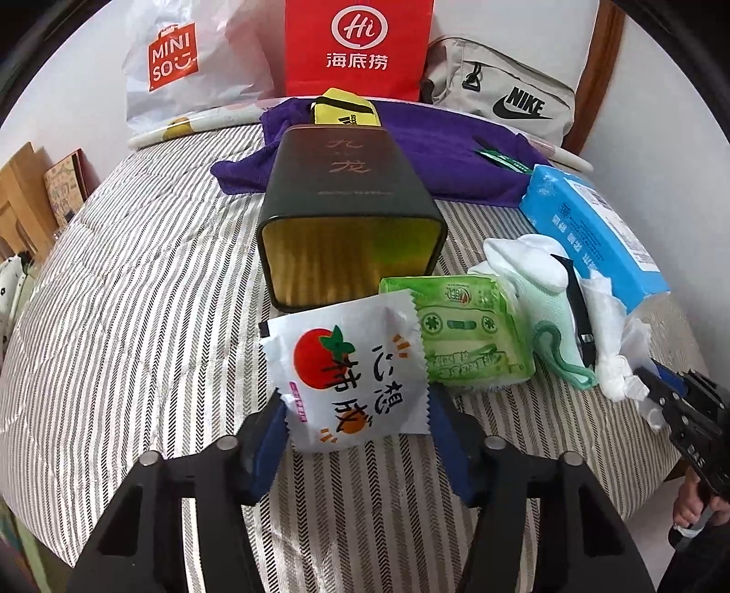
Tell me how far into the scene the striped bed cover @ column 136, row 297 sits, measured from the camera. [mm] I'd estimate 143 mm.
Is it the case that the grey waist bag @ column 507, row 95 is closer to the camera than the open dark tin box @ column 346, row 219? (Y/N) N.
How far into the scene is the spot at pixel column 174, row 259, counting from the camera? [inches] Maybe 6.5 in.
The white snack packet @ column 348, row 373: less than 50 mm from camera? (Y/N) N.
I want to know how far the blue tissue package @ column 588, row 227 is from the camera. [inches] Depth: 6.2 in.
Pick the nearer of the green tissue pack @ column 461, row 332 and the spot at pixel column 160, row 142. The closer one is the green tissue pack @ column 461, row 332.
